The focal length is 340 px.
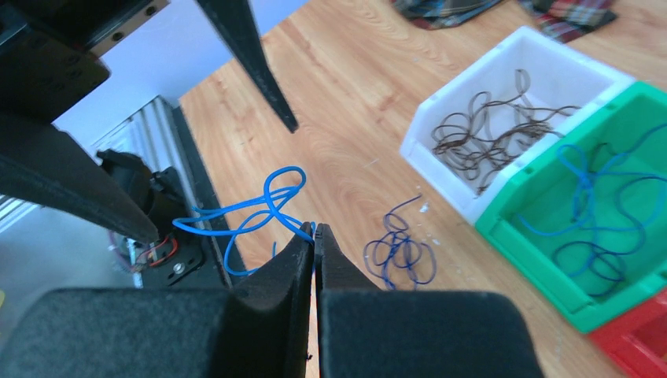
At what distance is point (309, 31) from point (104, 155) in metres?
0.399

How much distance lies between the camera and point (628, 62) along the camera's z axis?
1.247ft

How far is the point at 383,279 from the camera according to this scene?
1.222ft

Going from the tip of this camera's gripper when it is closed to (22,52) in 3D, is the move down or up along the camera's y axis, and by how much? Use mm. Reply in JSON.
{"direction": "up", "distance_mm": 70}

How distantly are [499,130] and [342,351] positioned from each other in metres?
0.423

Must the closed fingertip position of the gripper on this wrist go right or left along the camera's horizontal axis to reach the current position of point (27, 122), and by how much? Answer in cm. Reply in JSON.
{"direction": "left", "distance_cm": 12.2}

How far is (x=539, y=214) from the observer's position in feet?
1.119

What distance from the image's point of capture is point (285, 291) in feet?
0.242

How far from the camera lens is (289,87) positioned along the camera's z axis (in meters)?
0.563

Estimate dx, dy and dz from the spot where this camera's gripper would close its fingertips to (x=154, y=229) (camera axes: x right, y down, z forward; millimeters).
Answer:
(-82, 2, 19)

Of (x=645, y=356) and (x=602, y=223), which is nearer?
(x=645, y=356)

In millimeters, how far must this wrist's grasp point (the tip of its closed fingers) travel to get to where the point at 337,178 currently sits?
304

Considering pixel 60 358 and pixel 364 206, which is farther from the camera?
pixel 364 206

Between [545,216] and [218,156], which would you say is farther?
[218,156]

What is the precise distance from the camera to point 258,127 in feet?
1.798

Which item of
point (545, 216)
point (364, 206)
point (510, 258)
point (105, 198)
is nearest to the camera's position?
point (105, 198)

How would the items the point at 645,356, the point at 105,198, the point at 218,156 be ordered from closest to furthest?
the point at 105,198, the point at 645,356, the point at 218,156

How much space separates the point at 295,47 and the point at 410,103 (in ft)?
0.857

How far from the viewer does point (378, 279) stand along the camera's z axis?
1.229ft

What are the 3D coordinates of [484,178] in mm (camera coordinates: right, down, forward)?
(172, -10, 376)

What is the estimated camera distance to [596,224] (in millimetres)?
319

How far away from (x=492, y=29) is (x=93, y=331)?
0.553 m

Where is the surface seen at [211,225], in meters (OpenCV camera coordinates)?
(-0.174, 0.057, 0.496)

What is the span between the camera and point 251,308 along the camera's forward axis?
0.042m

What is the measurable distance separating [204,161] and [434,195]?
1.223ft

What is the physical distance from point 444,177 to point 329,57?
313mm

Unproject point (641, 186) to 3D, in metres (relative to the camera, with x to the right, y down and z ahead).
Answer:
(0.297, -0.001, 0.320)
